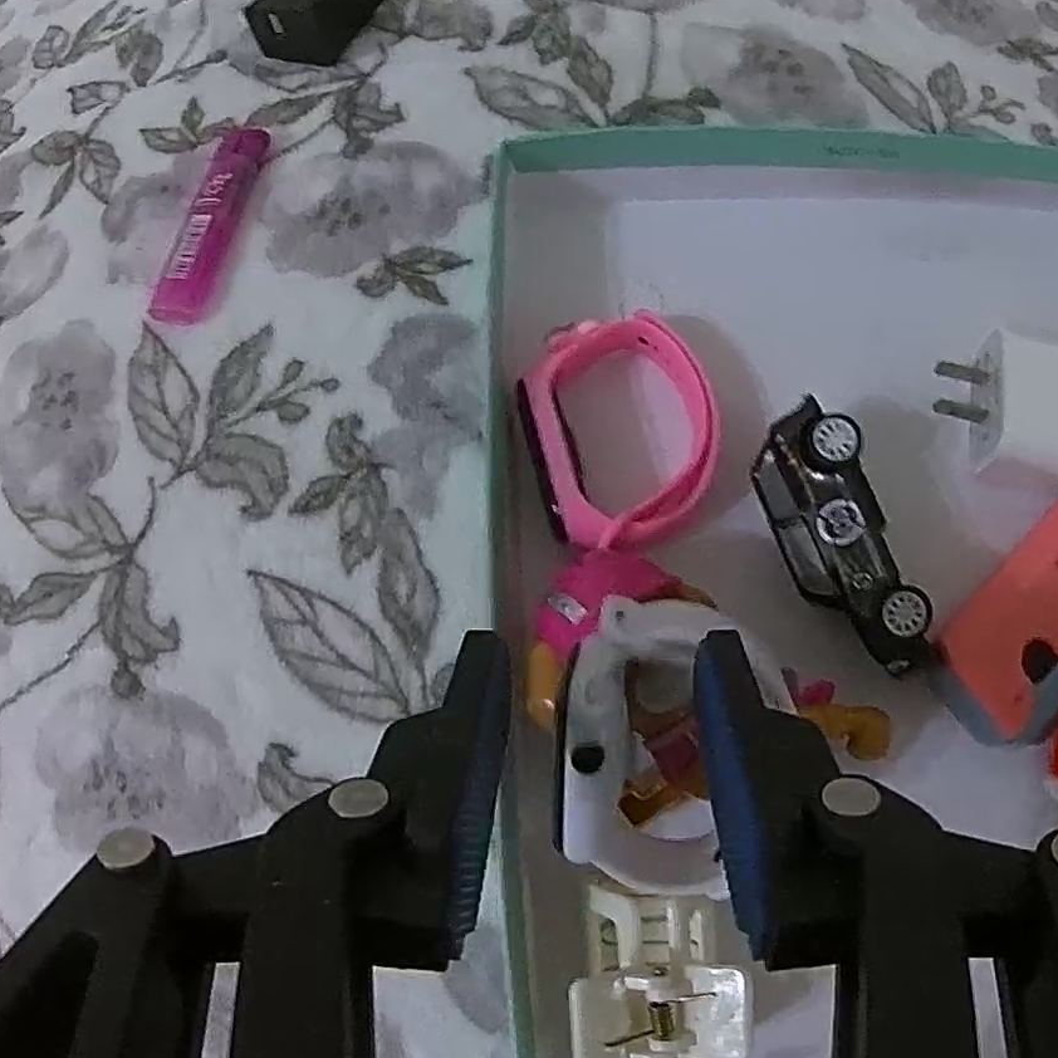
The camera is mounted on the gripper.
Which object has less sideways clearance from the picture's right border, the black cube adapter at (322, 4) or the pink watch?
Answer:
The pink watch.
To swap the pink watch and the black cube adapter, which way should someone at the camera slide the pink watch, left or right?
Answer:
Left.
